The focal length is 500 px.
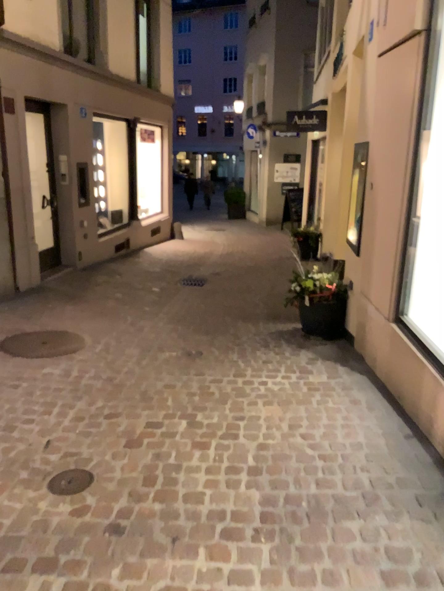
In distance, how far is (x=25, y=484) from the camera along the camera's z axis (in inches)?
88.2

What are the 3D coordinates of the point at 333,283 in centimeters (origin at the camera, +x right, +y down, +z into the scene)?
(97, -4, 431)

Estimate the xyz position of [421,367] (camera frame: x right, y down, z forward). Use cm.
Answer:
(107, 42, 265)

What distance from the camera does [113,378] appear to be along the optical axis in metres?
3.45

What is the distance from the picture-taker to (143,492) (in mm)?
2176

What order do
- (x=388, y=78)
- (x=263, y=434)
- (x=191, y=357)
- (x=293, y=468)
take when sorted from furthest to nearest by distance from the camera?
(x=191, y=357)
(x=388, y=78)
(x=263, y=434)
(x=293, y=468)

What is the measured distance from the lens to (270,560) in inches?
69.3

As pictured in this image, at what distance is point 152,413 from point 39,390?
85 cm

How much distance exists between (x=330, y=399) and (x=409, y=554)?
1317mm

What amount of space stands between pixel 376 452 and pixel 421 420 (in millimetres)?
372

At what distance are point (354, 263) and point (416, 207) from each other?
1.36 m

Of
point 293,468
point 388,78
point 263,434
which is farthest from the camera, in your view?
point 388,78

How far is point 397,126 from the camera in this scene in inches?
129

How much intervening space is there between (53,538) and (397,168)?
2.87 meters

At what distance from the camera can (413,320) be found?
10.6 ft

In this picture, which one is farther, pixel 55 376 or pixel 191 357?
pixel 191 357

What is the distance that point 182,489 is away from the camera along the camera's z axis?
219cm

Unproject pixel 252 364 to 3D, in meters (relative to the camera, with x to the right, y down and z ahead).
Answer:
(0.23, 0.57, 3.71)

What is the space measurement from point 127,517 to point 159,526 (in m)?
0.15

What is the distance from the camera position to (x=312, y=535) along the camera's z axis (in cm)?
187

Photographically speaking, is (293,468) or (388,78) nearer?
(293,468)

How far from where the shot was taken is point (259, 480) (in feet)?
7.32
